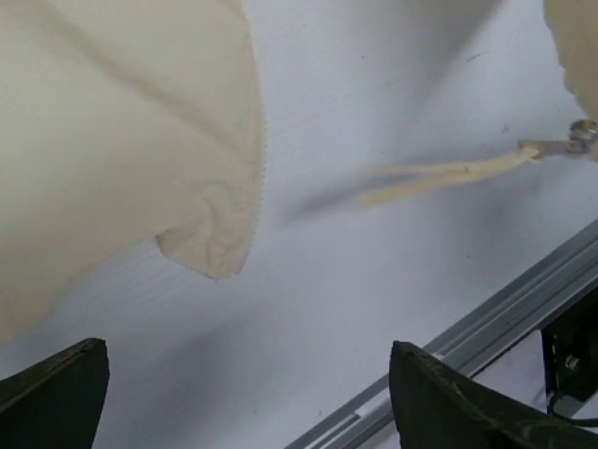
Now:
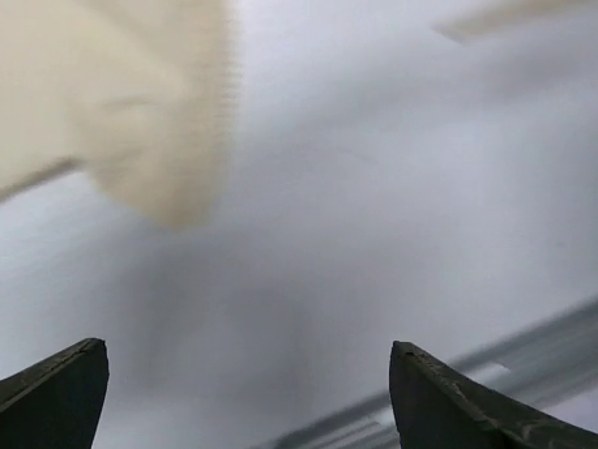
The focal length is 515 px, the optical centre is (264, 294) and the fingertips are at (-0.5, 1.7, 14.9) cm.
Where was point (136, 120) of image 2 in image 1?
[205, 197]
